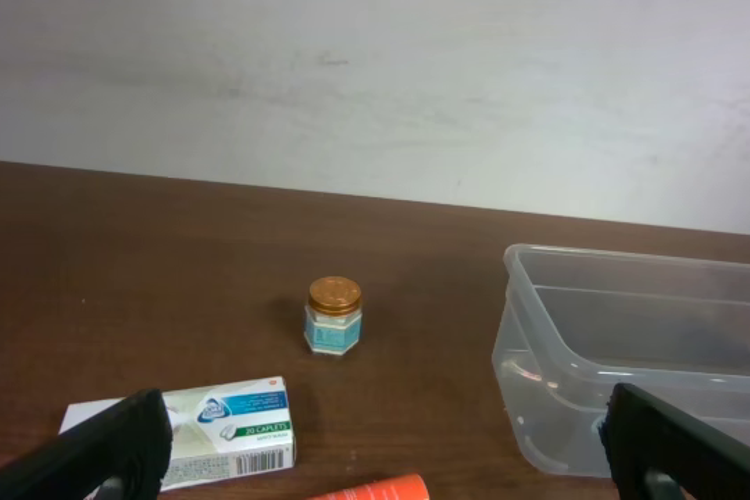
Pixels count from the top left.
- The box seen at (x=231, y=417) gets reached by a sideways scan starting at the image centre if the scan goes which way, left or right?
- Left
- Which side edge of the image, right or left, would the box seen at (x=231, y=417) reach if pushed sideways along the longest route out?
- Right
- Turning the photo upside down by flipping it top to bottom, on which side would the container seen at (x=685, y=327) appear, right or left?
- Right
